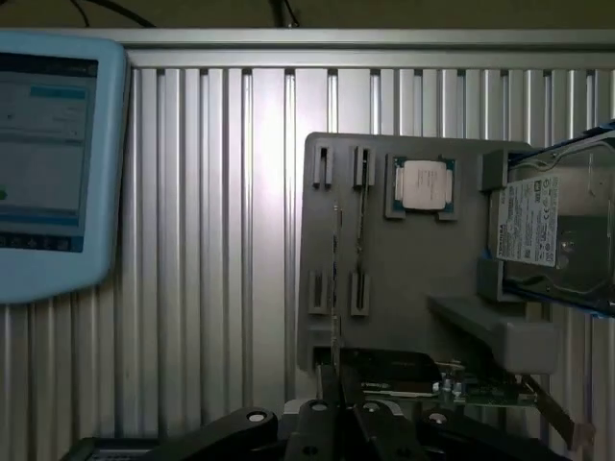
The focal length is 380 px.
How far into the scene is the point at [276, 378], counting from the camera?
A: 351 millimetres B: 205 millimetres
A: 351 millimetres
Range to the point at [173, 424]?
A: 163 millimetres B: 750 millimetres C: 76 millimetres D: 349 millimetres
D: 349 millimetres
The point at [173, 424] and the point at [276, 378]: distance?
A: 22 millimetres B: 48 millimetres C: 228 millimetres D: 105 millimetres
D: 105 millimetres
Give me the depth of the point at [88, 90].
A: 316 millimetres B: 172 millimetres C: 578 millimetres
A: 316 millimetres
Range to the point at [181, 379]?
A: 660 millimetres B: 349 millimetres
B: 349 millimetres
